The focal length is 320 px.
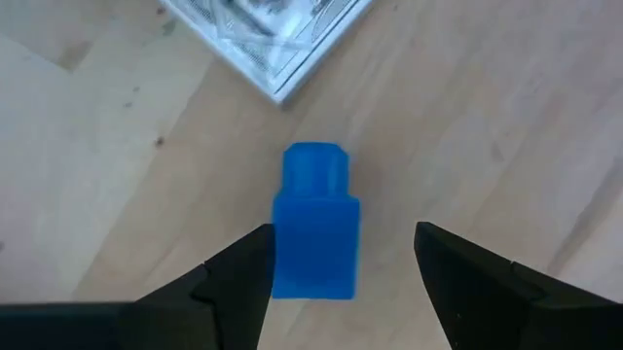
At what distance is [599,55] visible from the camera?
147 millimetres

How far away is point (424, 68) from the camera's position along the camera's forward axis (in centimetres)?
14.3

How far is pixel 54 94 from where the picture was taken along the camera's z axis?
13.3 centimetres

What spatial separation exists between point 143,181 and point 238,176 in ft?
0.138

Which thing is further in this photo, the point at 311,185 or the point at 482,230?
the point at 482,230

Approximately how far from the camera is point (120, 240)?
0.459 feet

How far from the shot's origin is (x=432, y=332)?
153 mm

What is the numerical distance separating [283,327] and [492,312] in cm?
10.5

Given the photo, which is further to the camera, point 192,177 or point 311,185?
point 192,177

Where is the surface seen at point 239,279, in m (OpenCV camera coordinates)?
(-0.017, 0.023, 0.071)

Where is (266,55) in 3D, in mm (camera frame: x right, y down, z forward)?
(-18, -47, 120)

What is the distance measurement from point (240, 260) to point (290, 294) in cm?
4.5

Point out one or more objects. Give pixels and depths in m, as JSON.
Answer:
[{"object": "blue brick", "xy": [315, 228], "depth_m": 0.113}, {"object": "white printed packet", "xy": [273, 39], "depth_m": 0.120}]

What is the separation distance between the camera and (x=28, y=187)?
0.136 metres

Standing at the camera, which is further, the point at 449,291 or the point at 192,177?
the point at 192,177

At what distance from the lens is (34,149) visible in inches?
5.30

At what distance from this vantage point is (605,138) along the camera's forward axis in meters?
0.151

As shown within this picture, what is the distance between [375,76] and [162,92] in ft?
0.309
